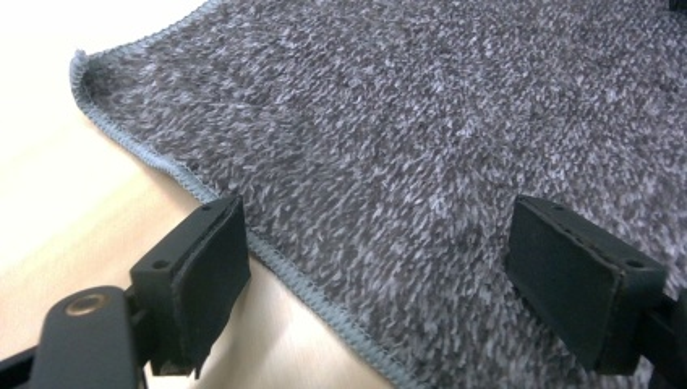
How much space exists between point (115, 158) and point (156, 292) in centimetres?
8.4

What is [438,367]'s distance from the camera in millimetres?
84

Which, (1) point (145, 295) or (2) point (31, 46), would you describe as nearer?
(1) point (145, 295)

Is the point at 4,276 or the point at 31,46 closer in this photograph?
the point at 4,276

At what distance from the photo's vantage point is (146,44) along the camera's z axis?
168mm

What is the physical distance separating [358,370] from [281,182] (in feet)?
0.212

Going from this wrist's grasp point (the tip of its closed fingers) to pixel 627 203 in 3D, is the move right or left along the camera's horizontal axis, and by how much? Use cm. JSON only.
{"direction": "right", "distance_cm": 7.9}

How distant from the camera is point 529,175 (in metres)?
0.114

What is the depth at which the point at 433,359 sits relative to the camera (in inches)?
3.35

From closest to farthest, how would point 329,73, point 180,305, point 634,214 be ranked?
point 180,305, point 634,214, point 329,73

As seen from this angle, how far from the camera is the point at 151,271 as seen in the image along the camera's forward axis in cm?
6.3

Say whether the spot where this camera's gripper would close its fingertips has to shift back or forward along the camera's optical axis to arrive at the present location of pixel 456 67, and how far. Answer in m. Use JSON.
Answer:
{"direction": "forward", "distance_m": 0.044}

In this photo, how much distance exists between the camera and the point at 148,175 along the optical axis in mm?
119

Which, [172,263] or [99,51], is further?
[99,51]

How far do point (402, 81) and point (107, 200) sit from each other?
0.412 ft

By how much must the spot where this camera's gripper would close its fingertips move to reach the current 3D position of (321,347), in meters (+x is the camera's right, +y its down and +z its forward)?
(-0.015, 0.032, -0.024)

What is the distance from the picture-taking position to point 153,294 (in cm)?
6.3

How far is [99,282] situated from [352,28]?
15.2cm

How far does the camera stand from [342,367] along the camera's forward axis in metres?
0.087

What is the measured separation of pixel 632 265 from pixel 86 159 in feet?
0.553

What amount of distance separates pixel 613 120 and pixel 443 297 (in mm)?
106

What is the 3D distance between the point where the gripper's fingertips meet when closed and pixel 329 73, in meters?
0.080

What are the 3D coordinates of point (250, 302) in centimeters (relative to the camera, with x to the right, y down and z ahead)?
(-2.5, 2.9, 9.5)

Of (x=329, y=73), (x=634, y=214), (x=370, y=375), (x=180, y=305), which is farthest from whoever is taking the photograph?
(x=329, y=73)

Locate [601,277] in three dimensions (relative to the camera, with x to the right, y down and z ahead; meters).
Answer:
(0.048, 0.015, 0.065)

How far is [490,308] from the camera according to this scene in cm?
9.1

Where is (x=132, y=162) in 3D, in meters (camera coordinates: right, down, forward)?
(-0.075, -0.011, 0.123)
